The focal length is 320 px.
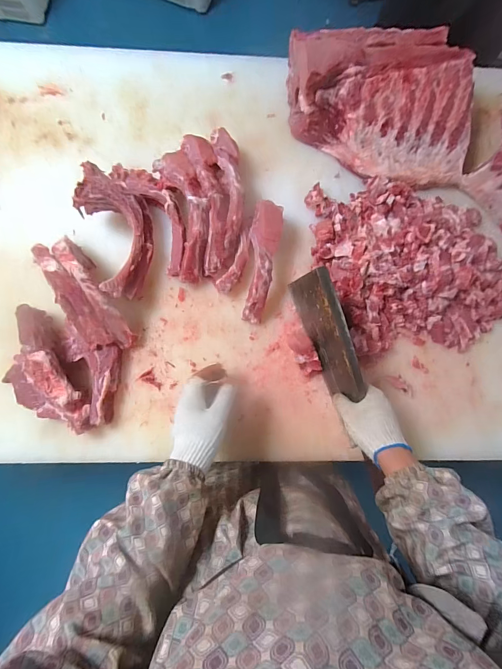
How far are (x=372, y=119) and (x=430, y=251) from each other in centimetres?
26.4

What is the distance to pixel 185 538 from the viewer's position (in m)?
0.391

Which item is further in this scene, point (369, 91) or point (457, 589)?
point (369, 91)

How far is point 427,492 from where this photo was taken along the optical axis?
1.235ft

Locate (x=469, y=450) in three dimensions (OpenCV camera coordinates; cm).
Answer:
(40.1, 21.3, 58.9)

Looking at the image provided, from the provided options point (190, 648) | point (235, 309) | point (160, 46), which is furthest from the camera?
point (160, 46)

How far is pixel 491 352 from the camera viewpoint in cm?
62.2

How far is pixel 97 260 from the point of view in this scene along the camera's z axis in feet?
1.961

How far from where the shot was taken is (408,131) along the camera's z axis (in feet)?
1.934

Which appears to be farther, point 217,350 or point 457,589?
point 217,350

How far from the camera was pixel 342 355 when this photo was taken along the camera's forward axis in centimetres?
50.0

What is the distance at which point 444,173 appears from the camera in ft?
2.027

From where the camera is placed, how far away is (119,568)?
1.159 feet

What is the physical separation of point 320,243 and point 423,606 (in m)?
0.524

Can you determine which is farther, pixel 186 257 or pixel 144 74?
pixel 144 74

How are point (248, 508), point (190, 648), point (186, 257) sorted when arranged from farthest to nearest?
point (186, 257)
point (248, 508)
point (190, 648)

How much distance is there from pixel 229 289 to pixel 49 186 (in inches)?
15.39

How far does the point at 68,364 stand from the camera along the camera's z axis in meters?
0.562

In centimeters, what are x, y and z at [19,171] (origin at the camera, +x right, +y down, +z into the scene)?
(-43.3, -30.5, 60.1)

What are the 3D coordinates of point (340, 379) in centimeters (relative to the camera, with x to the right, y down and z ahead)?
(15.1, 7.6, 54.1)

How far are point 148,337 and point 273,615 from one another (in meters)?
0.460

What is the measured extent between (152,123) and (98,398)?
0.531 metres

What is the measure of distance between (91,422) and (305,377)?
381mm
